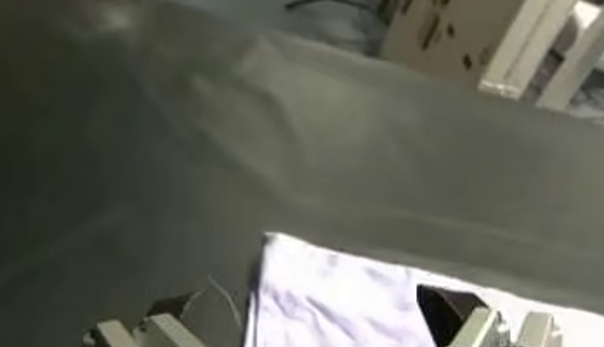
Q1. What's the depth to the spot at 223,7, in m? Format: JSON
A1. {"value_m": 2.140}

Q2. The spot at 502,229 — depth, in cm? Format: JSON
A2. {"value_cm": 34.9}

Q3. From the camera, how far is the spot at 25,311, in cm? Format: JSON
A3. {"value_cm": 22.1}

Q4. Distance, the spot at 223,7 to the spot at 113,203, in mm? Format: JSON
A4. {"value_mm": 1985}

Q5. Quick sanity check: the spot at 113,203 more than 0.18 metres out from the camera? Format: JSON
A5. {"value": true}

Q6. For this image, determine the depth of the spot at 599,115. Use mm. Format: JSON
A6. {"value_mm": 2439}

